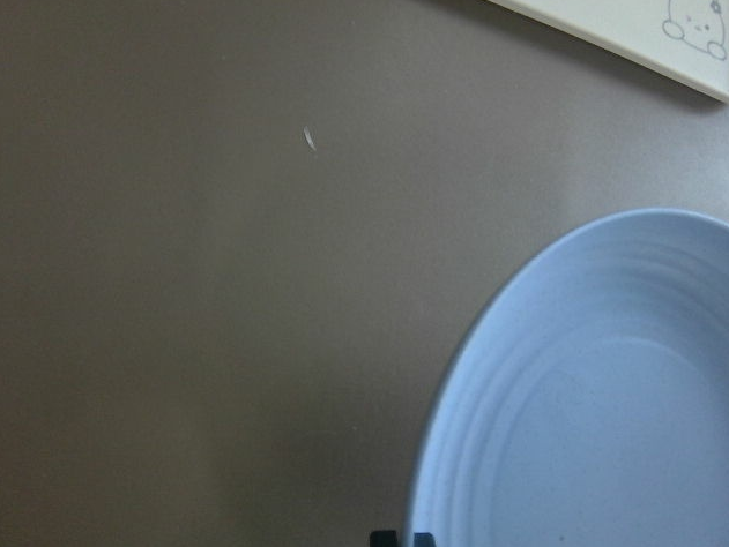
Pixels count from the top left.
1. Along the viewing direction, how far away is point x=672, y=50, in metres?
0.348 metres
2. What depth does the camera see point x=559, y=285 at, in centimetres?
18.9 centimetres
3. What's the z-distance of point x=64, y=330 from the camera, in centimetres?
20.6 centimetres
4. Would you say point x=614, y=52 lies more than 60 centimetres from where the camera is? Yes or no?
no
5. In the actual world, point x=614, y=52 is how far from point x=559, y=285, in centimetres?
21.6 centimetres
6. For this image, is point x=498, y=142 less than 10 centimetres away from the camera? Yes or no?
no
